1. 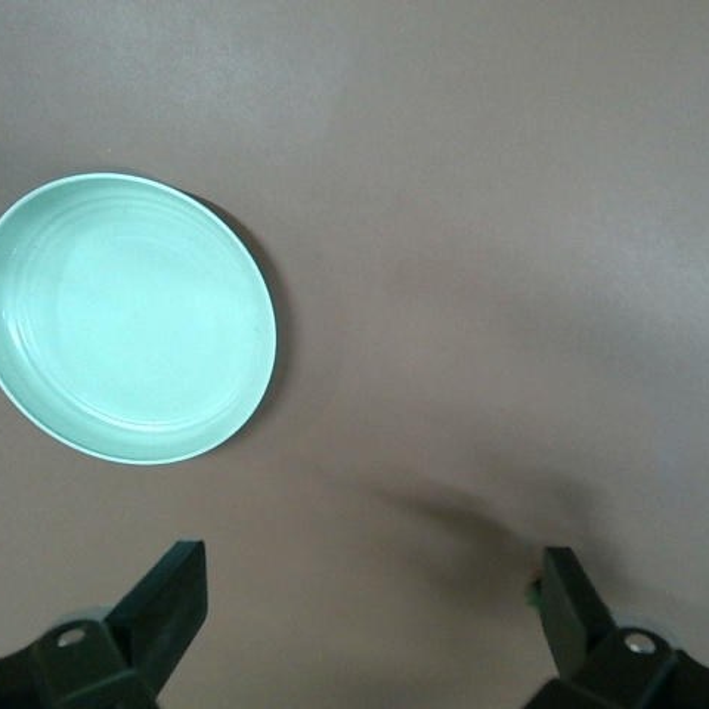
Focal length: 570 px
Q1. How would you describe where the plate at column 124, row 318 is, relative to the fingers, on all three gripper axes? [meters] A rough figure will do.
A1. Left 0.19m; up 0.07m; forward 0.24m.

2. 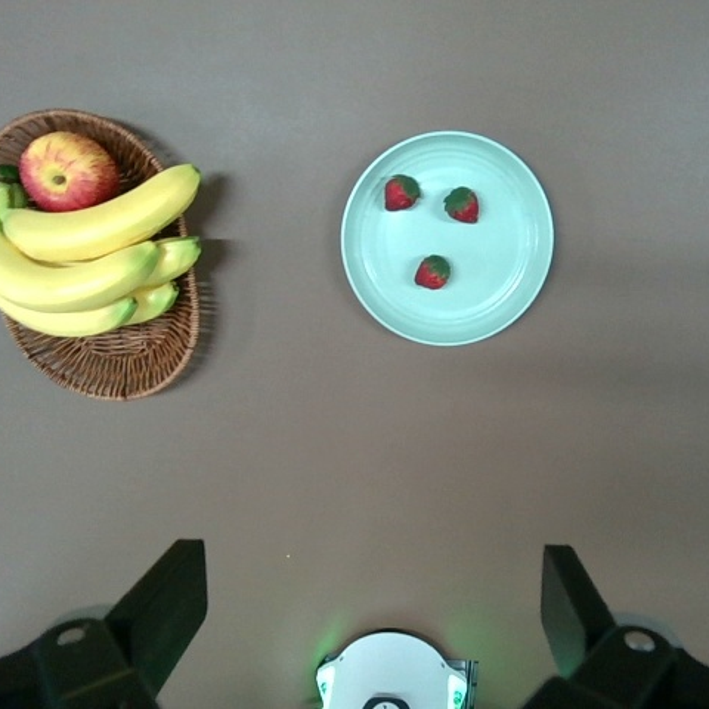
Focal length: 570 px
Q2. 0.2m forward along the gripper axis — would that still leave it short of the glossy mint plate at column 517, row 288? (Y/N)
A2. Y.

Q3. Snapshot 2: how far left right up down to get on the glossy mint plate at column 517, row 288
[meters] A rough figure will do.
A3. Right 0.11m; up 0.10m.

